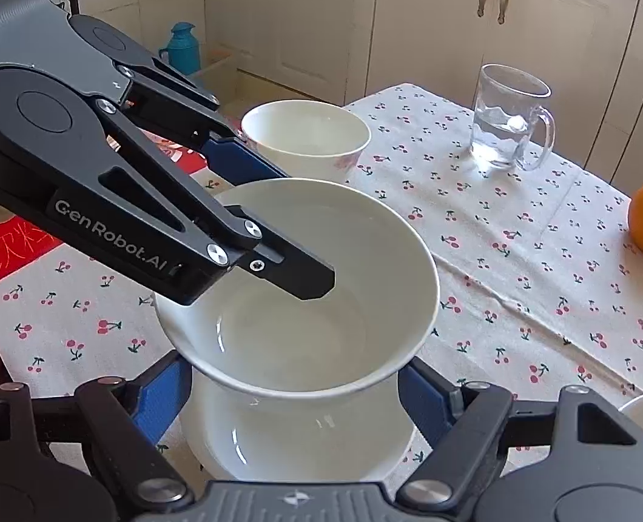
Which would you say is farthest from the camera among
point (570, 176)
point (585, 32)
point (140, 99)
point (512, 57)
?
point (512, 57)

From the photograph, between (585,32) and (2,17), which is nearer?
(2,17)

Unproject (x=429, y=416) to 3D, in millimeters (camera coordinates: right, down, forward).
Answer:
(28, 39, 108)

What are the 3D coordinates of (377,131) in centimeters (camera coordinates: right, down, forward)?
(6.4, -14.6, 49.5)

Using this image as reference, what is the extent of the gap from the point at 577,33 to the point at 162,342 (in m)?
1.139

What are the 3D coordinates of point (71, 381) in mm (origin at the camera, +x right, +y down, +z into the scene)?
(-153, 75, 242)

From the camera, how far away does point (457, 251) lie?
361 millimetres

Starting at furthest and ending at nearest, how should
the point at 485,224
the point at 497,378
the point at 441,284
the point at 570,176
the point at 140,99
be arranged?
1. the point at 570,176
2. the point at 485,224
3. the point at 441,284
4. the point at 497,378
5. the point at 140,99

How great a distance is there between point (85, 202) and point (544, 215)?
42.1cm

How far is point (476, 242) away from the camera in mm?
372

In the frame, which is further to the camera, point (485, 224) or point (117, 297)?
point (485, 224)

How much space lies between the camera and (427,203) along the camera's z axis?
0.405 meters

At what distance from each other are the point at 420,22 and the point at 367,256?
124.0 cm

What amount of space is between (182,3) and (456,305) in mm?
1795

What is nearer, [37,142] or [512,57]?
[37,142]

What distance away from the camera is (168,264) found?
110mm

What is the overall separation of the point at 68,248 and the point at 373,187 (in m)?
0.274

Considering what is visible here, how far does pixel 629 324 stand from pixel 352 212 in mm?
299

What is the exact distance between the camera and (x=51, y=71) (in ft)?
0.366

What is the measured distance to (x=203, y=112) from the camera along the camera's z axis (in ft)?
0.610

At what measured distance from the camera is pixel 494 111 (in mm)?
427

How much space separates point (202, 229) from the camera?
12.8 centimetres

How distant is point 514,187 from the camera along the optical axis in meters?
0.442
